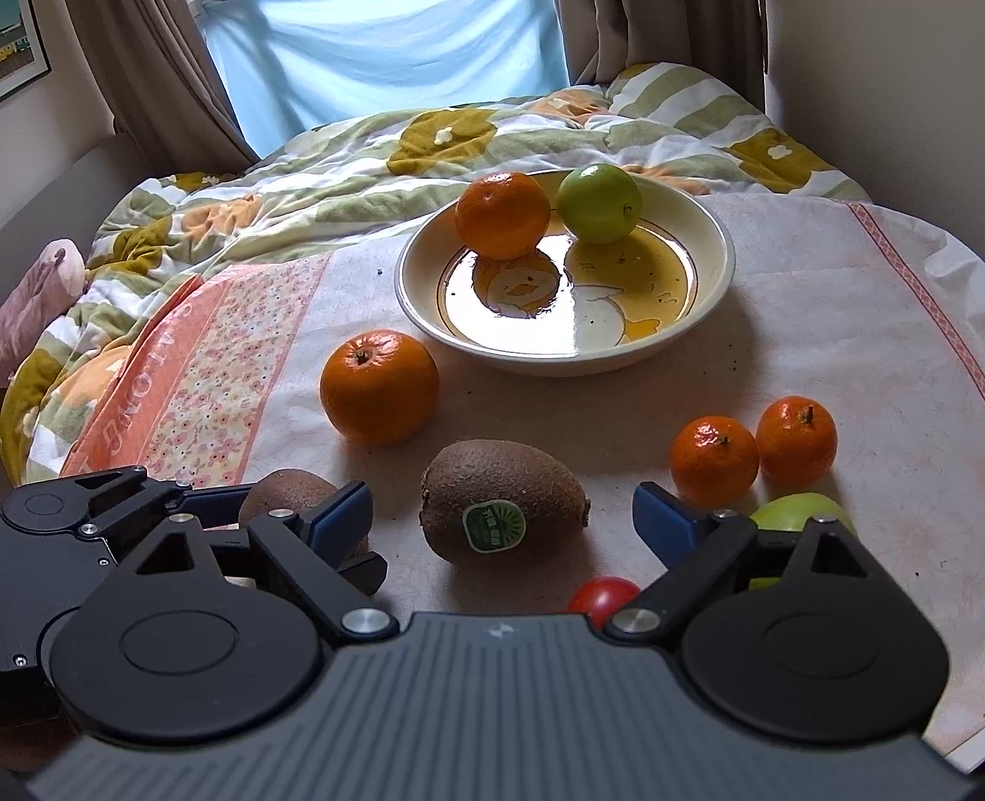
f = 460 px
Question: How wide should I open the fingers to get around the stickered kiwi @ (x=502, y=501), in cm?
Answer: ~6.2 centimetres

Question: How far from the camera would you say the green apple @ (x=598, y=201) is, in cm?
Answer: ~26.4 centimetres

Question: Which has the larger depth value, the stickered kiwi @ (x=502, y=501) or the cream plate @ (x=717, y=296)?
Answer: The cream plate

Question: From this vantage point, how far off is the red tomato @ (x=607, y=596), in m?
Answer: ~0.139 metres

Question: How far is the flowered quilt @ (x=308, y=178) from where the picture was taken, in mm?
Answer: ~948 millimetres

